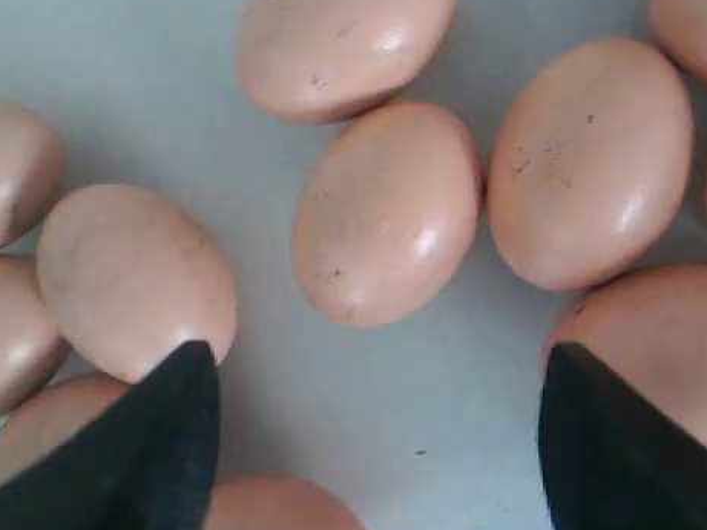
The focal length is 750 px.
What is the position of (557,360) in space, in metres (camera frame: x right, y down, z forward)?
(0.030, 0.014, 0.110)

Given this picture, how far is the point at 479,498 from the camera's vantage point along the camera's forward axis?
8.26 inches

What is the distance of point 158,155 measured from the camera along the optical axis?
0.230m

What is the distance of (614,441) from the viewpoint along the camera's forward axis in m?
0.090

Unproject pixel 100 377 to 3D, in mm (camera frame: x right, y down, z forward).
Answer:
(-64, 28, 200)

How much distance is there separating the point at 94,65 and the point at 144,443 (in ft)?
0.575

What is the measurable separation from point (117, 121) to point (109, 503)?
175mm

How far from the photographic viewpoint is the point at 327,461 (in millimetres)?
224

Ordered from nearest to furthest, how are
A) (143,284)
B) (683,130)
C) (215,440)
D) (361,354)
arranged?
(215,440) < (683,130) < (143,284) < (361,354)

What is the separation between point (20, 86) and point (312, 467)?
5.87 inches

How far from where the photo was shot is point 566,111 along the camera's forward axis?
155 millimetres

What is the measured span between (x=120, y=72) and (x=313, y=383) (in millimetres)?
111

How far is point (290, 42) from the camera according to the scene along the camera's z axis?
166 millimetres

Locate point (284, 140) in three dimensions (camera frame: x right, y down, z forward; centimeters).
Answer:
(-2.0, -3.6, 21.8)

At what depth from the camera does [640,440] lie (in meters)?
0.088

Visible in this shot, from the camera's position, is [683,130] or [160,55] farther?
[160,55]

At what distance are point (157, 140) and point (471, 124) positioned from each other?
96mm

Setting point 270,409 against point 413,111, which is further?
point 270,409

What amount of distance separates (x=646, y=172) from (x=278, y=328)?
116 mm

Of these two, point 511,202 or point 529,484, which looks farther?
point 529,484

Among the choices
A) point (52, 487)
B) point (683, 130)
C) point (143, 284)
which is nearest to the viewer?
point (52, 487)

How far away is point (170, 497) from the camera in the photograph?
0.099 meters

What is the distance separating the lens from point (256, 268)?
0.225 metres
